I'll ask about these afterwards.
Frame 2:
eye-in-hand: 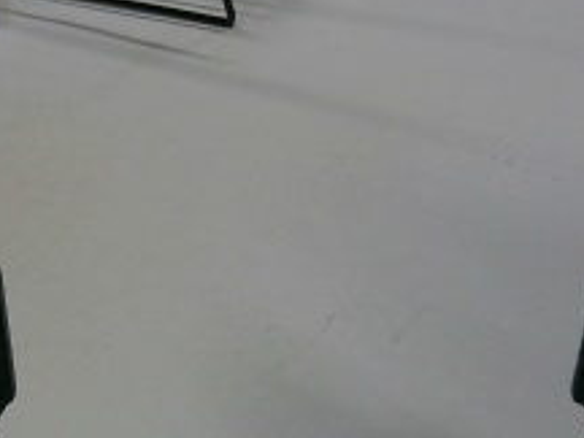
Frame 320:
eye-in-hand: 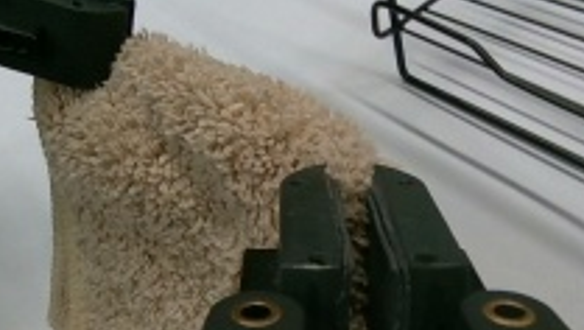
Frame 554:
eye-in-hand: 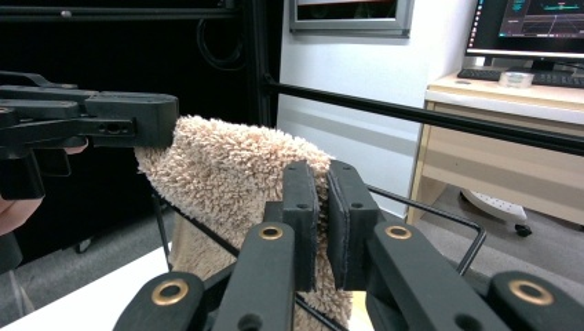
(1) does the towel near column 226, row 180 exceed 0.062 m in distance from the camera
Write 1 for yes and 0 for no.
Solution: 1
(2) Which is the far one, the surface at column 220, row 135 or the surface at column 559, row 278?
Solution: surface at column 559, row 278
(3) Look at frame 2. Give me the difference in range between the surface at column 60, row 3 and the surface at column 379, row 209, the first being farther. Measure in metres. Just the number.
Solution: 0.170
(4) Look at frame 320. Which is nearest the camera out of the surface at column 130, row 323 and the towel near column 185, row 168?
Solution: towel near column 185, row 168
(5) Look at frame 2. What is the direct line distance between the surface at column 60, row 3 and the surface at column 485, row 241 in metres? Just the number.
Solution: 0.307
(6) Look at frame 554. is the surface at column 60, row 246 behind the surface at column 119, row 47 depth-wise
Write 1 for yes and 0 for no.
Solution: 1
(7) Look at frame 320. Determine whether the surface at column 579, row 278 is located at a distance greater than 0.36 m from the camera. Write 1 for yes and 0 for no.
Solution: 0
